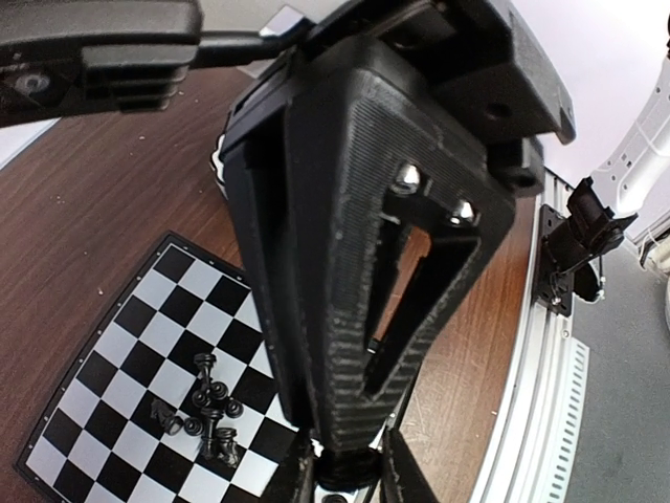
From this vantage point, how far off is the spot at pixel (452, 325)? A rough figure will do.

The camera is 37cm from the spot at pixel (452, 325).

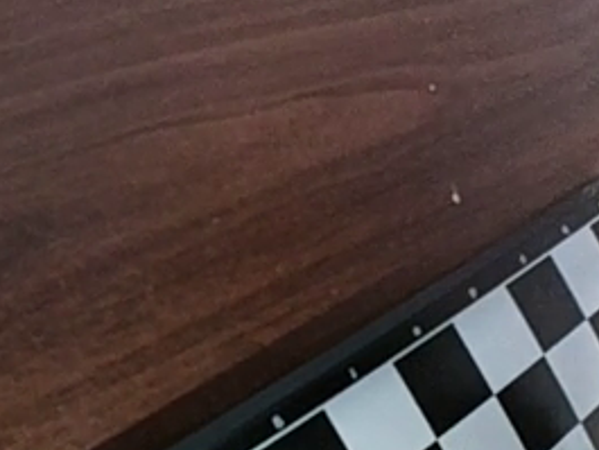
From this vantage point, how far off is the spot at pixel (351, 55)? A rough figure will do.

The camera is 33cm from the spot at pixel (351, 55).

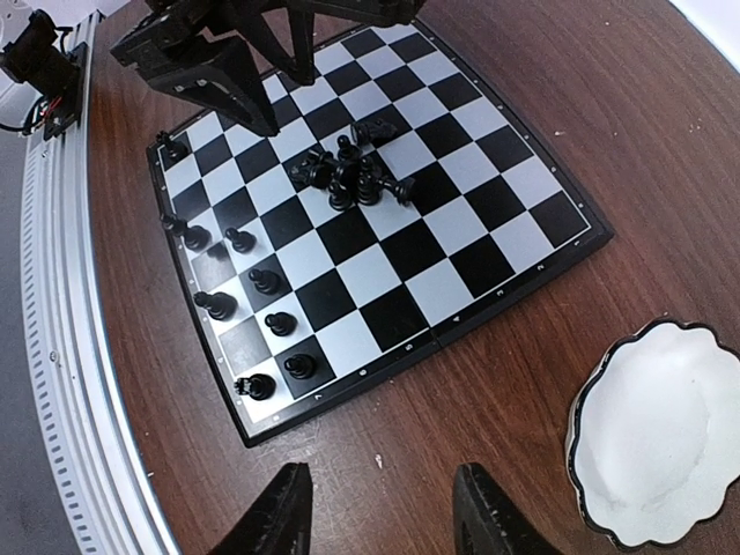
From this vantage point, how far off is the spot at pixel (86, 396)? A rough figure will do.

The camera is 27cm from the spot at pixel (86, 396).

